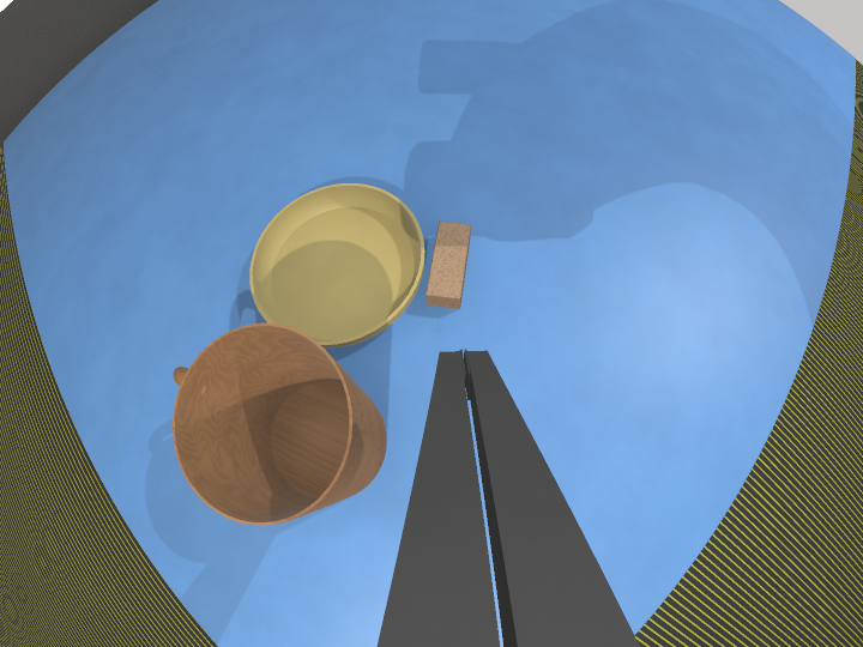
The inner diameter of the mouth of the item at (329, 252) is 5 in.
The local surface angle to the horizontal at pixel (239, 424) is 88 deg.
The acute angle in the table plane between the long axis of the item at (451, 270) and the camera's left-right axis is 81 deg.
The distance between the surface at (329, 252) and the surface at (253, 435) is 6 in.
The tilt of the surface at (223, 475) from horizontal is 88 deg.
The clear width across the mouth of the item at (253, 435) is 3 in.
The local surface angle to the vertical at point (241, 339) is 2 deg.
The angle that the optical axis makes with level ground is 70 deg.
